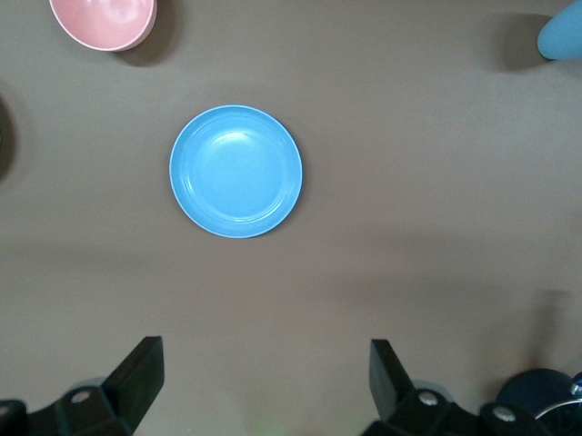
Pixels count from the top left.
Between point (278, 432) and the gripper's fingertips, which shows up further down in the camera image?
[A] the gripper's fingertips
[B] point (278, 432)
B
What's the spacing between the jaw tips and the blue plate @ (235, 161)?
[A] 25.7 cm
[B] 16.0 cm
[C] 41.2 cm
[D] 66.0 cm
C
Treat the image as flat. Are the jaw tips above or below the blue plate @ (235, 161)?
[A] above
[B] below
B
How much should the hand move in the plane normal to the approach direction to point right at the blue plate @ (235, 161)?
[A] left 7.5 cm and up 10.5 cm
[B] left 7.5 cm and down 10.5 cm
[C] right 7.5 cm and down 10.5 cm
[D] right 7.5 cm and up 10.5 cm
A
